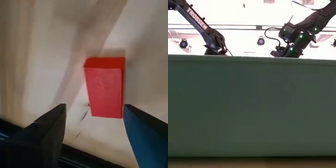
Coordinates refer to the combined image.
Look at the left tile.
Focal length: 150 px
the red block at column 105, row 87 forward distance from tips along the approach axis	0.019 metres
